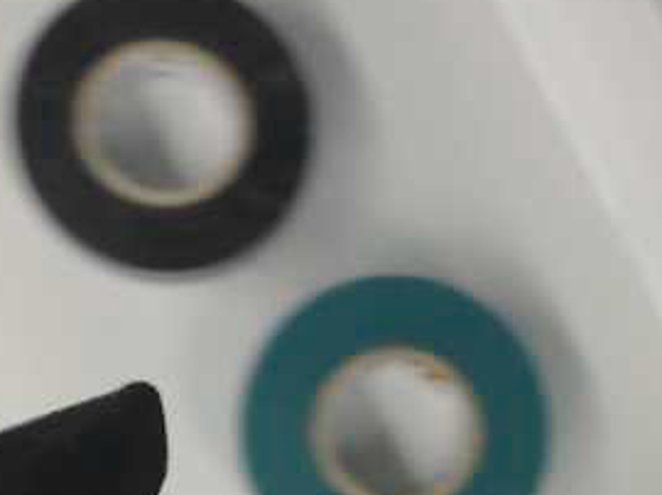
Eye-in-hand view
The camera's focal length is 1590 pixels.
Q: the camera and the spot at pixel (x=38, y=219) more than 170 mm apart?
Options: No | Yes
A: Yes
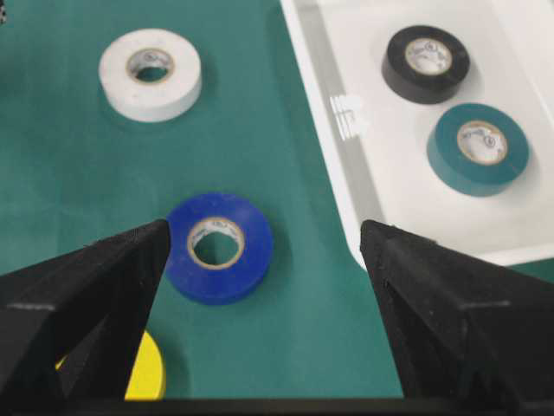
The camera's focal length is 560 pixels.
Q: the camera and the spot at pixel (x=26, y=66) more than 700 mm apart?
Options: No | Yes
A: No
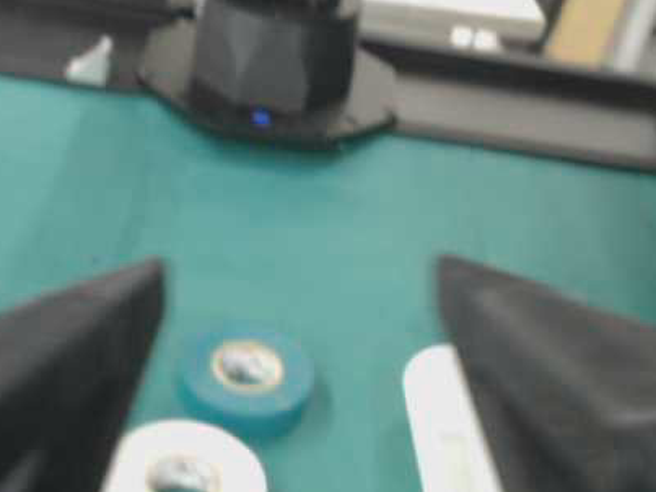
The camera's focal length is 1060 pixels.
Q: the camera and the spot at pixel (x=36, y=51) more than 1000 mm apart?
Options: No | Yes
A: No
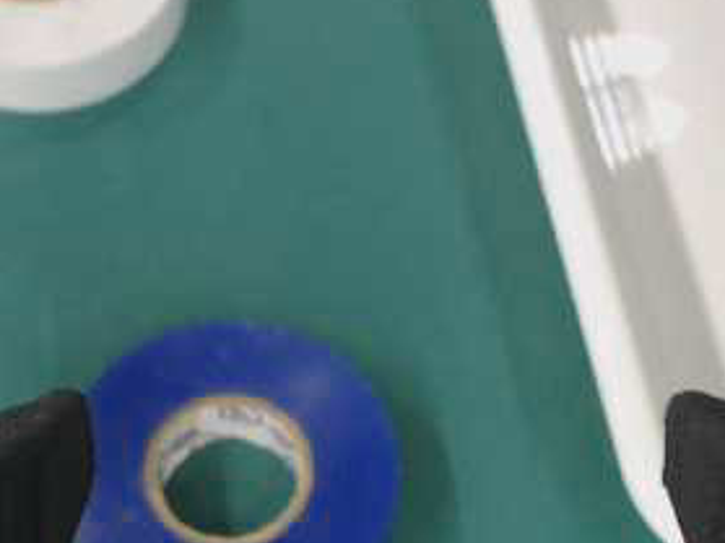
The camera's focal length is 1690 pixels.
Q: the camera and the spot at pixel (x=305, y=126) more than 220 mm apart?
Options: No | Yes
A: Yes
